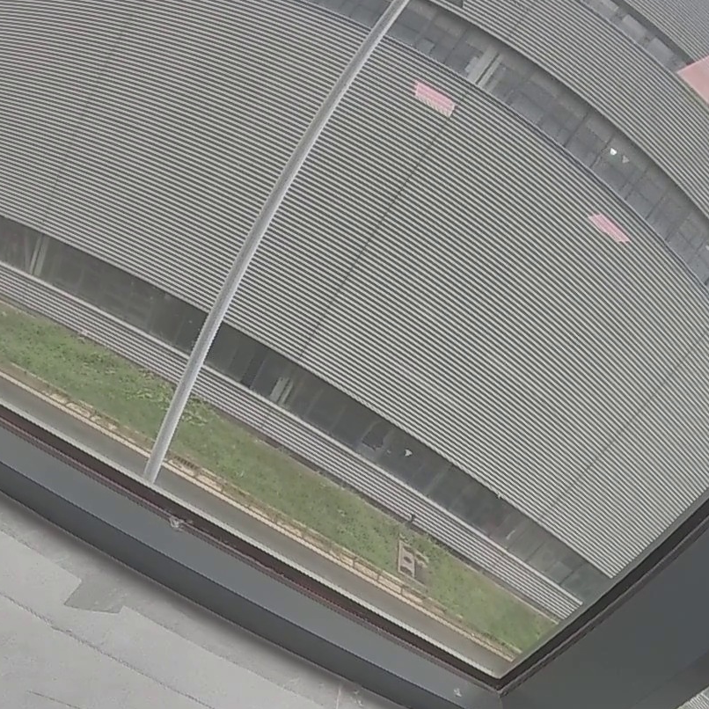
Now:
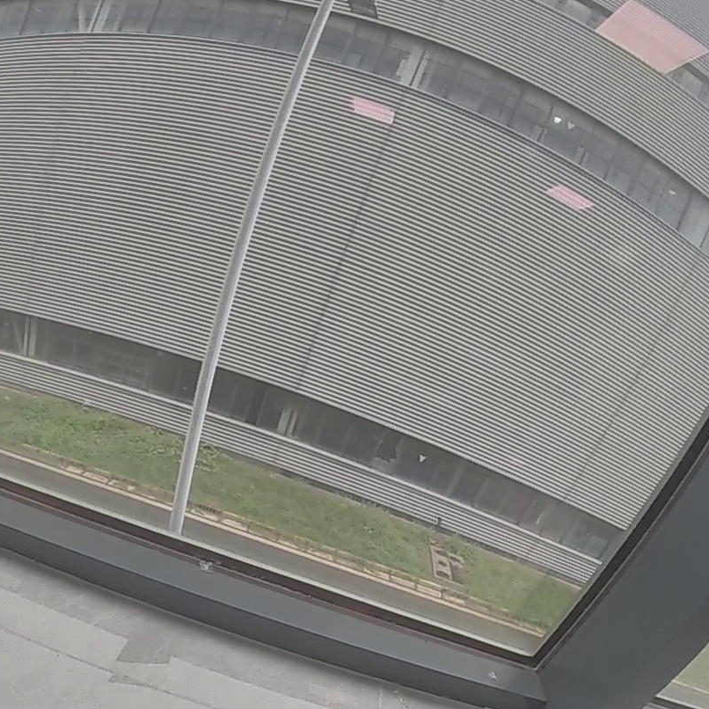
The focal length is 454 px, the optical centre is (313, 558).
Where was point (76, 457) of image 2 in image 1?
[55, 379]
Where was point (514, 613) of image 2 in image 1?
[478, 627]
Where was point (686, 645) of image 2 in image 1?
[664, 700]
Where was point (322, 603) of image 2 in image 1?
[293, 584]
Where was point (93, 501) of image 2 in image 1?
[65, 430]
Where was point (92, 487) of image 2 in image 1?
[67, 415]
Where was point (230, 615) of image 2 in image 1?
[193, 581]
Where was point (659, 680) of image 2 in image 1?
out of view
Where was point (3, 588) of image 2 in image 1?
out of view
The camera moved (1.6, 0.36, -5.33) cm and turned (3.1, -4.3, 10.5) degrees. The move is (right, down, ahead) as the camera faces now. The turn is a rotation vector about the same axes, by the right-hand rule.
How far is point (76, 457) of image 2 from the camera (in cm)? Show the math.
Match in image 1: (55, 379)
Lens distortion: too large to triangulate
Depth ≈ 59.1 cm
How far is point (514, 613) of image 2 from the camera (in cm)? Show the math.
Match in image 1: (478, 627)
Lens distortion: too large to triangulate
Depth ≈ 65.3 cm
